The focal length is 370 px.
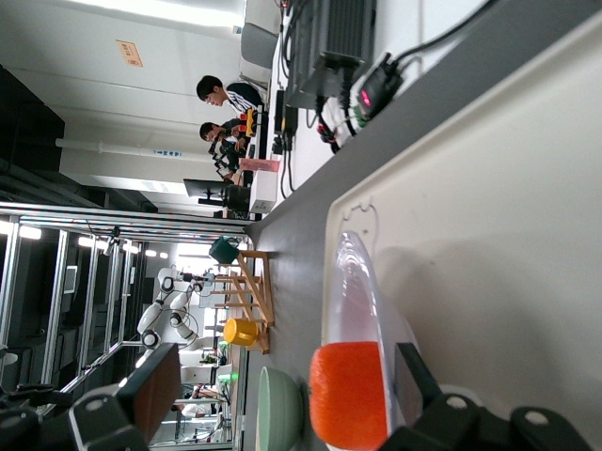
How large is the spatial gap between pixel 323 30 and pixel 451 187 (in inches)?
10.46

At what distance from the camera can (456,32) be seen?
25.3 cm

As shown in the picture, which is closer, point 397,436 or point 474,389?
point 397,436

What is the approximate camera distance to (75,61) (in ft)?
11.990

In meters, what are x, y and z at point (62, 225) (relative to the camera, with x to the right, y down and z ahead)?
(-1.264, -0.004, 1.886)

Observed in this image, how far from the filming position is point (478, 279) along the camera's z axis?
197 millimetres

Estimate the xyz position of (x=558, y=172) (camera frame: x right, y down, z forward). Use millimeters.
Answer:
(108, -23, 154)

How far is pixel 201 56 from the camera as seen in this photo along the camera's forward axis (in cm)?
348.4

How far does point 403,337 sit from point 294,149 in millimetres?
697

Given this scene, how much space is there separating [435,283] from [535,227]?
0.278ft

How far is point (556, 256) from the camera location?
15.2 cm

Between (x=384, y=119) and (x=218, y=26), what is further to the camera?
(x=218, y=26)

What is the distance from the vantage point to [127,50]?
3.434 m

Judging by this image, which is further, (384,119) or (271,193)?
(271,193)

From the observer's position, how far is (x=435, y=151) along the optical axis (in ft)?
0.801

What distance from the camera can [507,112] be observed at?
0.182 m

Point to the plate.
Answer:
(354, 282)

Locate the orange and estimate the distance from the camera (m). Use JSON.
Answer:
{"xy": [348, 395], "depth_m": 0.215}

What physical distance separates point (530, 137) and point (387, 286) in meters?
0.167
